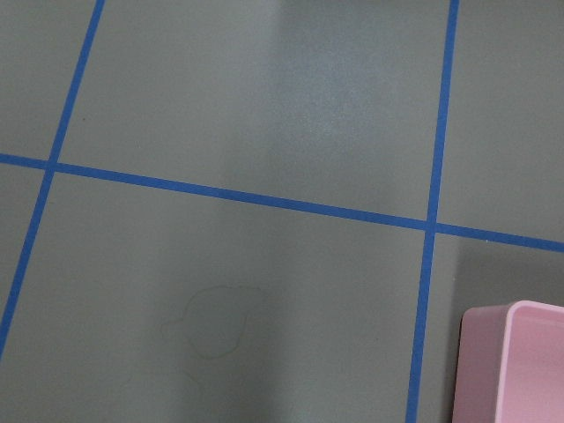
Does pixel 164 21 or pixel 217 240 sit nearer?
pixel 217 240

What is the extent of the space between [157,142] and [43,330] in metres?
0.221

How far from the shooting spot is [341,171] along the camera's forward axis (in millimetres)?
427

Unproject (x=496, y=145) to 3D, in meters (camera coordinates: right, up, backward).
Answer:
(0.225, 0.068, -0.429)

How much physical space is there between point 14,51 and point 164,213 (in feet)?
0.860

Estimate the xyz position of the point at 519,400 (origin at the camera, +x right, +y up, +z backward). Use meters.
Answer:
(0.222, -0.179, -0.380)

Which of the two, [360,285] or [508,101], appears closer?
[360,285]

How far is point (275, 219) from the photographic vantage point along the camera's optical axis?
0.419 meters

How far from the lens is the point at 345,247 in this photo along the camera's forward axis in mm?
413

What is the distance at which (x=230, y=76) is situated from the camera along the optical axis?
450 millimetres

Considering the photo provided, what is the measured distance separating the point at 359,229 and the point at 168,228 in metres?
0.195

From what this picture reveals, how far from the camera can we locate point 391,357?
0.392 metres

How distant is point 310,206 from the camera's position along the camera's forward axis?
1.382 feet

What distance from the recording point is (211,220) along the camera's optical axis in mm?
421

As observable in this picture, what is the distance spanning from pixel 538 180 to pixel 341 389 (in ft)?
0.959

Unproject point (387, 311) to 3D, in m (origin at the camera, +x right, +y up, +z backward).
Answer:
(0.102, -0.100, -0.400)

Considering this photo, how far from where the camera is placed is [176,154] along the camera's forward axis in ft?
1.425

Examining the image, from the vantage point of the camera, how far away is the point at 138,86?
1.475 feet

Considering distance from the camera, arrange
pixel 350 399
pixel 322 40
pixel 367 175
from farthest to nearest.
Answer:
pixel 322 40 → pixel 367 175 → pixel 350 399

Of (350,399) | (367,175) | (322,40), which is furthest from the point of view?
(322,40)

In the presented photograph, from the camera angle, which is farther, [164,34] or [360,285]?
[164,34]

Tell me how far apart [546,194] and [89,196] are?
475 mm

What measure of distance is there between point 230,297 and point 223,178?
123 mm
